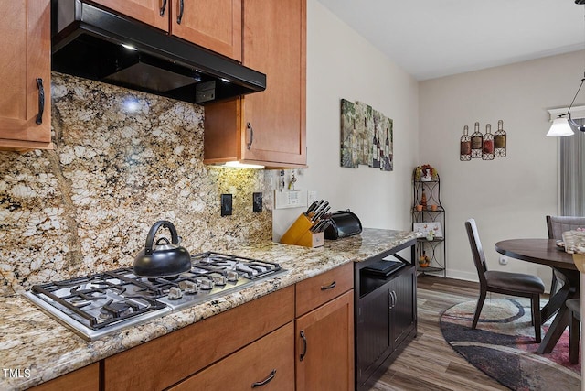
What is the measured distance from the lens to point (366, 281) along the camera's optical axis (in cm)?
221

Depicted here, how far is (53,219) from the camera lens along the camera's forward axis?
4.21 feet

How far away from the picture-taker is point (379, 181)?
150 inches

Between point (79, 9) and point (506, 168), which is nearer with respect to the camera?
point (79, 9)

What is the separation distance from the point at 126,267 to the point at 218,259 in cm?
41

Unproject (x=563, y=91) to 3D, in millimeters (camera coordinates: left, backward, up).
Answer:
(-3115, -3846, 1198)

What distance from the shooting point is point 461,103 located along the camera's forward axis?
4500 mm

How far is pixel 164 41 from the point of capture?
3.90ft

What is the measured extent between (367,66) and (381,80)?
36 cm

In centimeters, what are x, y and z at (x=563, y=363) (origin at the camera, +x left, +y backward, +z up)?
(-190, -235, -118)

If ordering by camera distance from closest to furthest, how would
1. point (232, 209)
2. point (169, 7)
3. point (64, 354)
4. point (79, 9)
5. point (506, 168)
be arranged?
point (64, 354) → point (79, 9) → point (169, 7) → point (232, 209) → point (506, 168)

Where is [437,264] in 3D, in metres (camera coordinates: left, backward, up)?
(-2.04, -4.71, -0.96)

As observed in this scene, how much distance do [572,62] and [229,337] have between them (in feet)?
15.5

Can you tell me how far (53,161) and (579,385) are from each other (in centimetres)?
313

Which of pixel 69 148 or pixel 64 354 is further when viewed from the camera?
pixel 69 148

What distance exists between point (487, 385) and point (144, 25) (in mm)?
2730

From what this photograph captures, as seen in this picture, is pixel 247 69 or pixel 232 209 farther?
pixel 232 209

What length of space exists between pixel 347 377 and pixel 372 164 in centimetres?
225

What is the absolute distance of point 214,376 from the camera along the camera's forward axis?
1084 mm

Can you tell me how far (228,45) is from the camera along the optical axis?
1.53m

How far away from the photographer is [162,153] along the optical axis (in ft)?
5.47

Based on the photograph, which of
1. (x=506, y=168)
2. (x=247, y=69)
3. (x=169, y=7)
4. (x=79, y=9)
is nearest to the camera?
(x=79, y=9)

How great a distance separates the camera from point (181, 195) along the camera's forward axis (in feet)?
5.71
